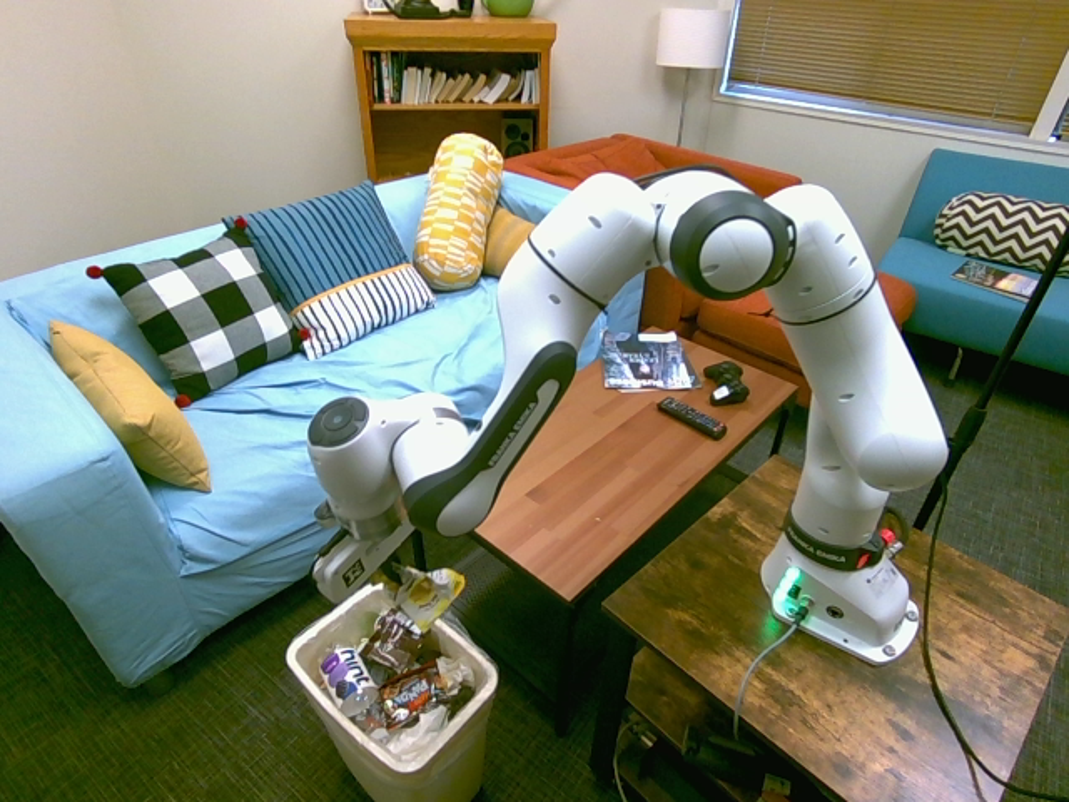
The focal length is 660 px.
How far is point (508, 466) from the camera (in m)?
0.70
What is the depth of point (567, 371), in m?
0.68
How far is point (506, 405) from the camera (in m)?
0.67
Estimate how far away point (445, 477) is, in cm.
68.5
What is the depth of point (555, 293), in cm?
65.8
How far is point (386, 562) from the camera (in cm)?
89.2
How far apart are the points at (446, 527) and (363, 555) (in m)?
0.19
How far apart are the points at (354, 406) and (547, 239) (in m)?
0.27
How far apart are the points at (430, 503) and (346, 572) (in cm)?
20.6
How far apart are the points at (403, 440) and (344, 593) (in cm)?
23.2
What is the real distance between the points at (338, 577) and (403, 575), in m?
0.16
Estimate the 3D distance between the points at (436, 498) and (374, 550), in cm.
20.9
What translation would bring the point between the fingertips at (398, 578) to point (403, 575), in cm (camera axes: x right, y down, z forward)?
1.0, -0.8, -1.3
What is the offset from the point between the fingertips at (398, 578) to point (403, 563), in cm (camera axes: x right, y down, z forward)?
1.3, -2.8, -2.7
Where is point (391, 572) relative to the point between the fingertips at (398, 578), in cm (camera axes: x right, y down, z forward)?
0.0, -2.1, -4.4
